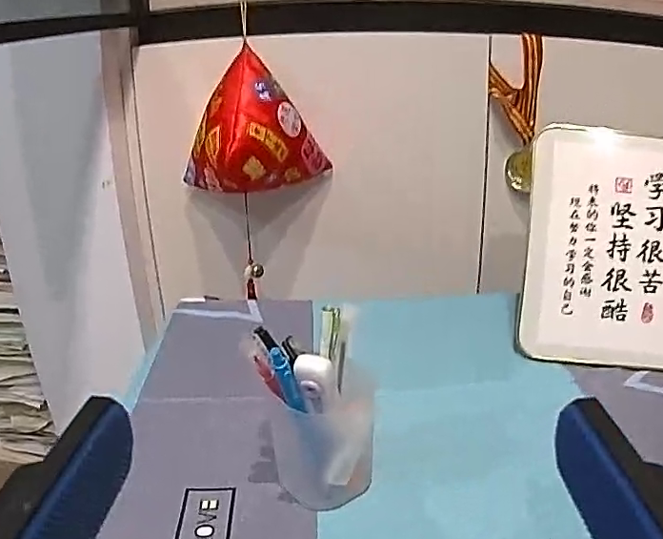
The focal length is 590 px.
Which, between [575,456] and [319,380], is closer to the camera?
[575,456]

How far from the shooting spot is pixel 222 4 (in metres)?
0.765

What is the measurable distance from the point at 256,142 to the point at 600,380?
47.1 cm

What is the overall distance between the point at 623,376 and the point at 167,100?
2.282ft

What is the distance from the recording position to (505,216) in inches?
33.88

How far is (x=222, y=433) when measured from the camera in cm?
48.0

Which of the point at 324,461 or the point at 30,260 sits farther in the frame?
the point at 30,260

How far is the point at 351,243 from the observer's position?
34.95 inches

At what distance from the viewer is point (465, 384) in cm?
53.5

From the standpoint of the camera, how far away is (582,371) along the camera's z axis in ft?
1.766

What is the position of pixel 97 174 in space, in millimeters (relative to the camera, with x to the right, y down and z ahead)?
(-339, -135, 791)

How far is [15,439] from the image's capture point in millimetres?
1113

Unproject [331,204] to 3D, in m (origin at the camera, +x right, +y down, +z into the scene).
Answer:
(-0.001, -0.096, 0.863)

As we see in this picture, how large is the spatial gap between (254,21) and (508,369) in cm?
57.8

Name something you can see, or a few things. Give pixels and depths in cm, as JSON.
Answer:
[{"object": "framed calligraphy board", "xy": [612, 248], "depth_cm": 53.9}, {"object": "pen cup", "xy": [325, 444], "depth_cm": 37.5}, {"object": "pens", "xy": [287, 377], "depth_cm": 35.3}]

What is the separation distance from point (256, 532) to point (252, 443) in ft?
0.325

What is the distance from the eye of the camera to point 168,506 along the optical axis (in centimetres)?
40.0

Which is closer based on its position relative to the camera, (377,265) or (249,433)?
(249,433)
